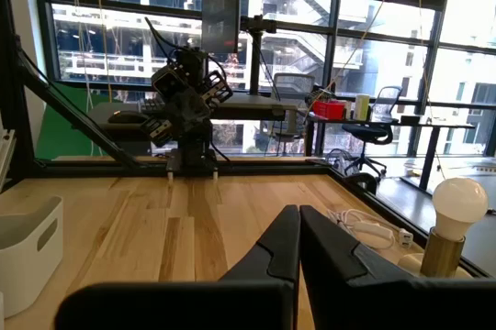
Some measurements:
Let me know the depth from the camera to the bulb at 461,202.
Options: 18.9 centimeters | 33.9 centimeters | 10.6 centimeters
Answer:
33.9 centimeters
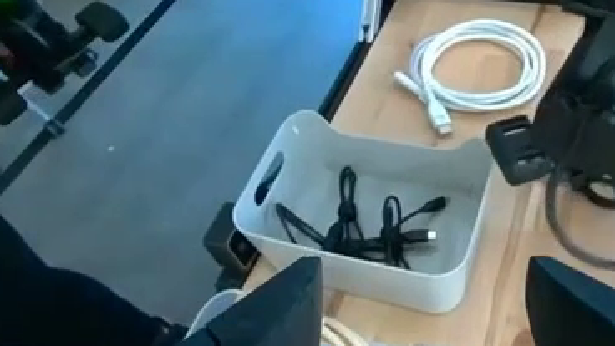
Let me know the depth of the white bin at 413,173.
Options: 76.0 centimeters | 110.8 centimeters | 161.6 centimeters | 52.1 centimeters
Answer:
52.1 centimeters
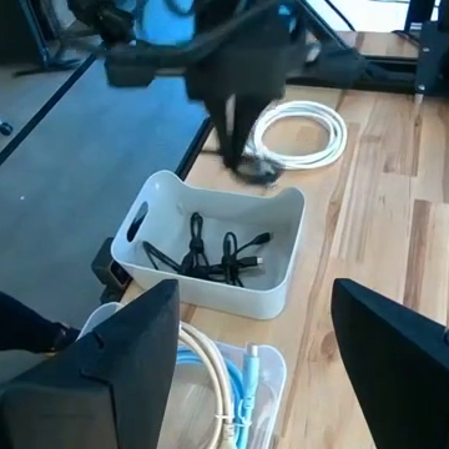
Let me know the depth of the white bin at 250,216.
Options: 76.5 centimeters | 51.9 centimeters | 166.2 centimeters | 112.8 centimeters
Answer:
51.9 centimeters
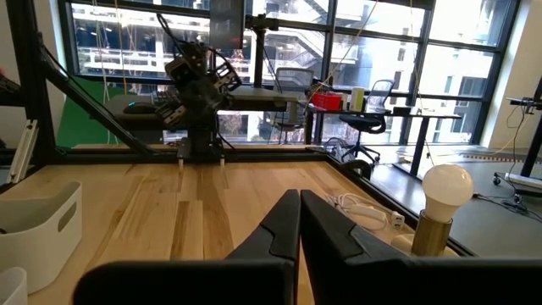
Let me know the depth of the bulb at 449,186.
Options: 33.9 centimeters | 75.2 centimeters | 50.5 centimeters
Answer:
33.9 centimeters
